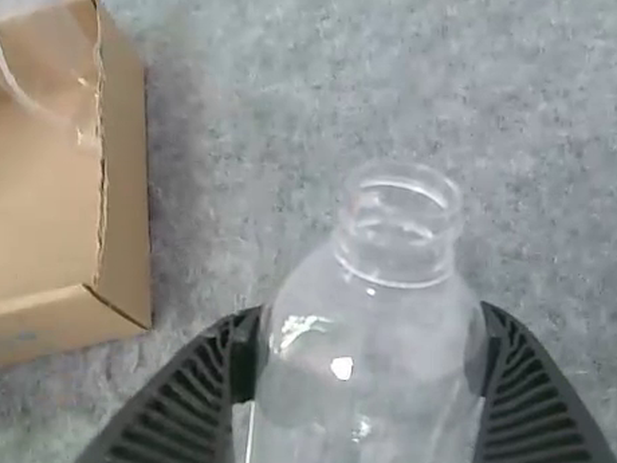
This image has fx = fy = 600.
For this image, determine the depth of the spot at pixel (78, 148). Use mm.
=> 325
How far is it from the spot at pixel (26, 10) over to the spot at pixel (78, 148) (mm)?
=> 80
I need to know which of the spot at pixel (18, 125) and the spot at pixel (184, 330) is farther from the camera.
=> spot at pixel (18, 125)
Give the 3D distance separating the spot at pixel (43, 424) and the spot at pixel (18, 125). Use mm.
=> 165
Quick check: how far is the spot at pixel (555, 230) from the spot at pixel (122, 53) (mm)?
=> 226
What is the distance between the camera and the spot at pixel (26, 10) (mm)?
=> 261
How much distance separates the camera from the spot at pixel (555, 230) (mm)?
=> 253
